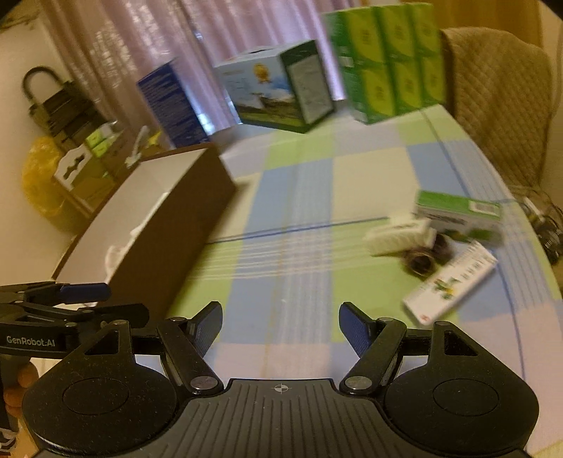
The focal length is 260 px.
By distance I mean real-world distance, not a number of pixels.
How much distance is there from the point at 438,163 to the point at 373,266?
24.1cm

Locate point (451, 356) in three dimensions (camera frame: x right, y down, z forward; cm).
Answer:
(5.0, 3.3, 6.0)

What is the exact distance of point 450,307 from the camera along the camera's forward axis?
24.8 cm

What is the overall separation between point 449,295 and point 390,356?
0.222 metres

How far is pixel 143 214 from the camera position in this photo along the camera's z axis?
0.572 meters

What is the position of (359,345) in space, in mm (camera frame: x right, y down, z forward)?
(34, 44, 103)

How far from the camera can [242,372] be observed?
0.285m

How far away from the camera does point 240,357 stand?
0.299 metres

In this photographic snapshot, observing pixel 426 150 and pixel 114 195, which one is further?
pixel 114 195

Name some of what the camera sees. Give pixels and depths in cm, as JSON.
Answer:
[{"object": "green box", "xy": [457, 213], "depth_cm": 26.2}, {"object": "leaflet", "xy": [452, 284], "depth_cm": 23.9}, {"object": "white packet", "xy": [399, 234], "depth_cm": 28.5}]

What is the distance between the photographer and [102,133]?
1.173m

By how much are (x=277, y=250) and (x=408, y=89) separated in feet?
1.527

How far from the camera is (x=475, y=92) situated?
18.50 inches

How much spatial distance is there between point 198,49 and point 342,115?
1140mm

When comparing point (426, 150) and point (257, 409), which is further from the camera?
point (426, 150)

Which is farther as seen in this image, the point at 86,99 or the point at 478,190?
the point at 86,99

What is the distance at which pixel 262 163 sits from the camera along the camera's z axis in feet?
1.814

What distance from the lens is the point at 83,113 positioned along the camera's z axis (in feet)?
4.513
